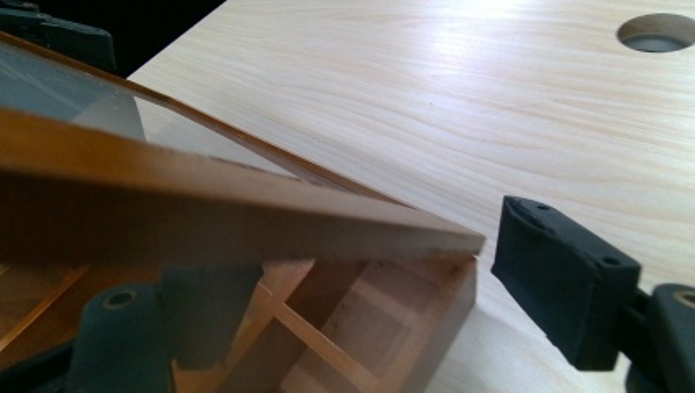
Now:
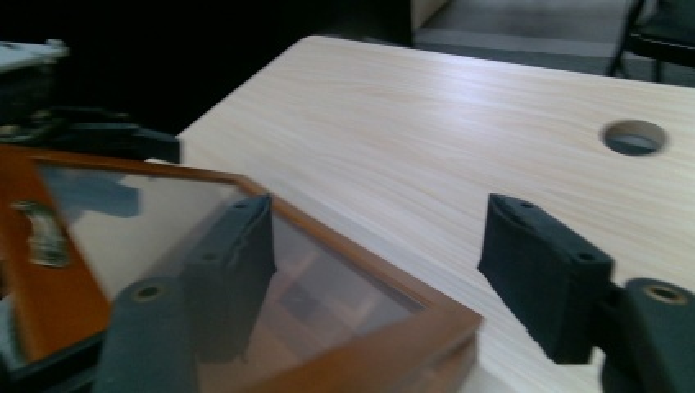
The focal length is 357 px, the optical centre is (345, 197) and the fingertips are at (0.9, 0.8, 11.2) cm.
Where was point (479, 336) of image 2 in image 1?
[477, 264]
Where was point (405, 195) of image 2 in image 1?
[382, 120]
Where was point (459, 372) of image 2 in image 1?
[453, 316]
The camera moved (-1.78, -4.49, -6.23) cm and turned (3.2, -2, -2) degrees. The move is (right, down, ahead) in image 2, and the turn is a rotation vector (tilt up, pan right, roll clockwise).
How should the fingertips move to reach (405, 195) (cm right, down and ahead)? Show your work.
In image 1: (382, 120)
Lens distortion: small
Without the rotation = (382, 120) rotated by (-3.2, 2, 2) degrees = (397, 142)
Disparity in y = 142 - 195 = -53 px
Pixels from centre = 142 - 197 = -55 px
Depth = (focal length × move down - pixels from centre × move ahead) / disparity = (357 × (-4.49) - (-55) × (-6.23)) / (-53) = (-1602.93 - 342.65) / (-53) = -1945.58 / (-53) = 36.7 cm
Right of the camera = (x - centre x) × depth / focal length = (405 - 345) × 36.7 / 357 = 6.2 cm
Down from the camera = (y - centre y) × depth / focal length = (195 - 197) × 36.7 / 357 = -0.2 cm
Offset = (right, down, depth) - fingertips = (6.2, -0.2, 36.7) - (0.9, 0.8, 11.2) = (5.3, -1.0, 25.5) cm
Between the fingers? no
